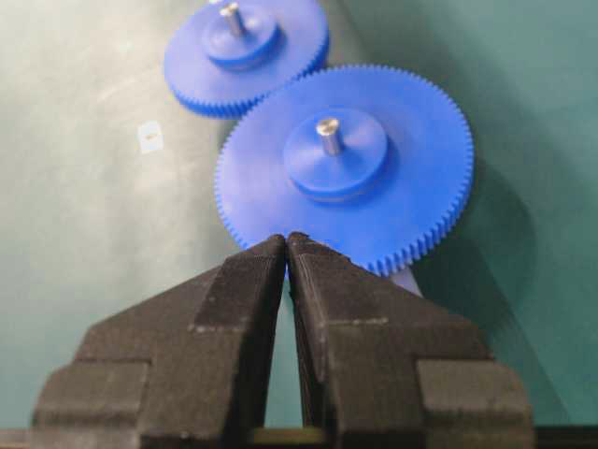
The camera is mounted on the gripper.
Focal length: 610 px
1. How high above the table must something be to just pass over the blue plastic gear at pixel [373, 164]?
0.076 m
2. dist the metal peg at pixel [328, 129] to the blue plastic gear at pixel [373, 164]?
0.031 m
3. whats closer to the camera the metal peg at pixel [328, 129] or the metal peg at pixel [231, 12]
The metal peg at pixel [328, 129]
